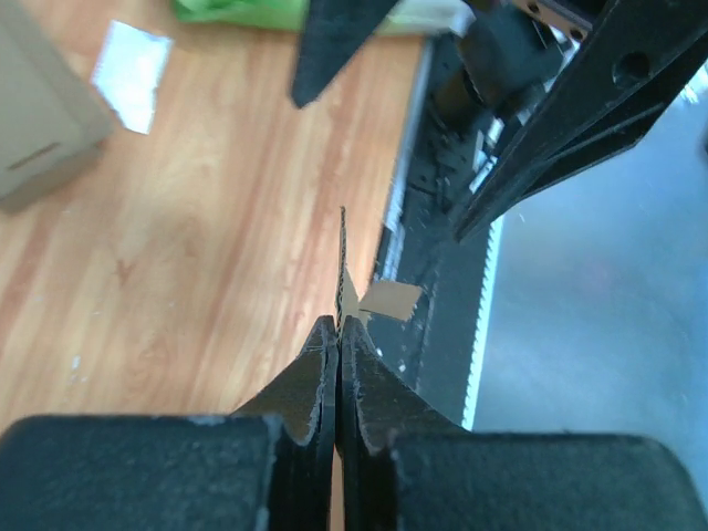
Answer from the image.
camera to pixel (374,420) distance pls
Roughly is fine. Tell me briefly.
It's roughly 74 millimeters from the lens.
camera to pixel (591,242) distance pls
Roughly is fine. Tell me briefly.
It's roughly 561 millimeters from the lens.
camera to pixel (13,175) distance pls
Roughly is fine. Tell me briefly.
It's roughly 348 millimeters from the lens.
